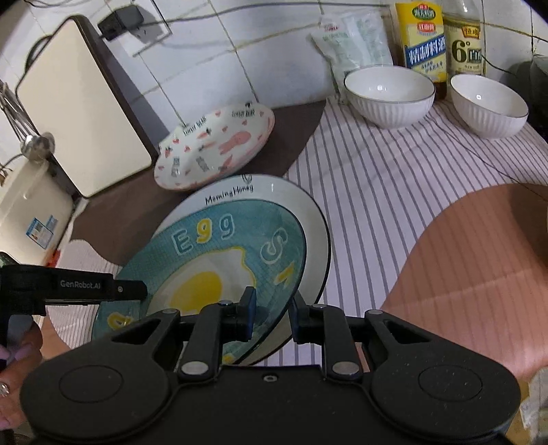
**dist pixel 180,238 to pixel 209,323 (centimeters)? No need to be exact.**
17 cm.

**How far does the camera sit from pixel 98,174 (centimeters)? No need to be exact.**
46 cm.

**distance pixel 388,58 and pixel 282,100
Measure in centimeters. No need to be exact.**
20 cm.

